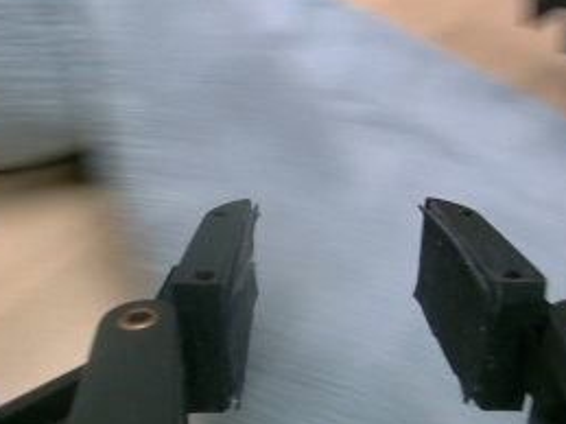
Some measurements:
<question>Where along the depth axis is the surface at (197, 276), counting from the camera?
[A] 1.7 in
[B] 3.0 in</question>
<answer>[B]</answer>
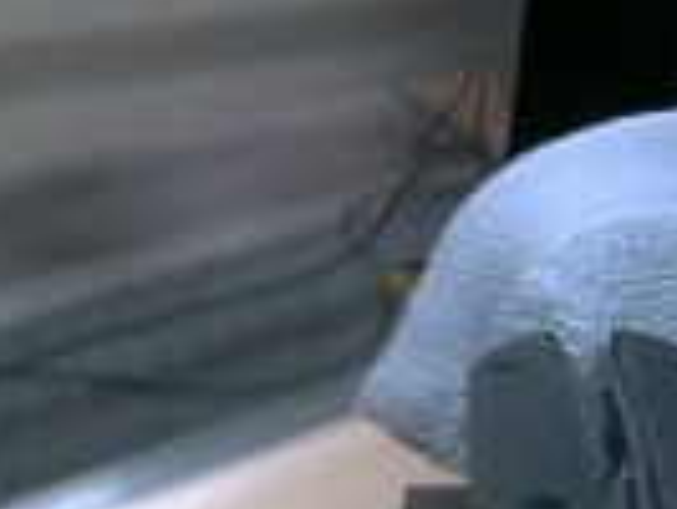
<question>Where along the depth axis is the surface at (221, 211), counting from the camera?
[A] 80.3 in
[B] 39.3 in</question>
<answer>[A]</answer>
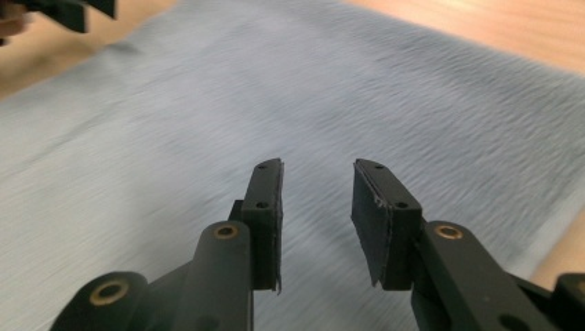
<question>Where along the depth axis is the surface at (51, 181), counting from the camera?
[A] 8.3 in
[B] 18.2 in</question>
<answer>[A]</answer>
